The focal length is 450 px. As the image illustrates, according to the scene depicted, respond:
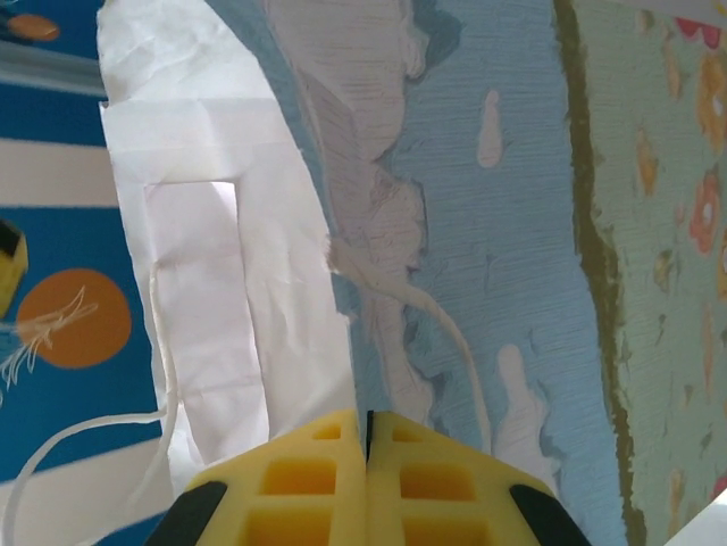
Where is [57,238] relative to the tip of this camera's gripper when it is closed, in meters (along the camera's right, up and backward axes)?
(-0.499, 0.090, -0.630)

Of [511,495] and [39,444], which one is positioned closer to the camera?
[511,495]

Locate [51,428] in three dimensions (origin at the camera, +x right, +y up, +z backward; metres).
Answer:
(-0.476, -0.238, -0.679)

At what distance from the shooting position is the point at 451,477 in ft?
0.227

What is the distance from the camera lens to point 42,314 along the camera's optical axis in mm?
694

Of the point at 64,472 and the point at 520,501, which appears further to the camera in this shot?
the point at 64,472

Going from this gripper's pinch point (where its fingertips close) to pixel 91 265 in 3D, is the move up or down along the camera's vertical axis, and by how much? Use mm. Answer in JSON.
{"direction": "up", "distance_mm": 46}

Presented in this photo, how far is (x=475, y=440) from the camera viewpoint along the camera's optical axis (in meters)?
0.126

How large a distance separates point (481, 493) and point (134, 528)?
0.869 metres

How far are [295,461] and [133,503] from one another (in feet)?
2.744

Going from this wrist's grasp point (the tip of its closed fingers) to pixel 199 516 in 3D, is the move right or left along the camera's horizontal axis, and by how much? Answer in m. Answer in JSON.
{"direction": "left", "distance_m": 0.022}

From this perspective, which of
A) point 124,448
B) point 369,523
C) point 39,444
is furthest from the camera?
point 124,448

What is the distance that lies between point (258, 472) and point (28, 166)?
2.814 feet

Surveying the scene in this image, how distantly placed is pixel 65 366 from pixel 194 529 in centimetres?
80.0

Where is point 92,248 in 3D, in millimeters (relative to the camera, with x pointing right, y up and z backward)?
(-458, 42, -754)

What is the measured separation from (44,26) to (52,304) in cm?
42.3

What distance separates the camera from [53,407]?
68.5 cm

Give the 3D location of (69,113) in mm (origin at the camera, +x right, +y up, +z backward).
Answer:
(-504, 276, -764)

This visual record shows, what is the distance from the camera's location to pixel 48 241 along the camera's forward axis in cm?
71.5

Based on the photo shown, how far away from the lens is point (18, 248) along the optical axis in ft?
0.795

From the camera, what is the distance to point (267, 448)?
0.073m

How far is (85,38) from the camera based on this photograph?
2.326 ft

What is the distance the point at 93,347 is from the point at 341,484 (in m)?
0.805

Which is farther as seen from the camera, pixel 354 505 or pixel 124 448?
pixel 124 448

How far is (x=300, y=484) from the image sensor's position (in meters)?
0.071

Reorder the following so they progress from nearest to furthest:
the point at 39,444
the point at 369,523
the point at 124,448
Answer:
the point at 369,523
the point at 39,444
the point at 124,448

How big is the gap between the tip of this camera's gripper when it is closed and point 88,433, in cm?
78.7
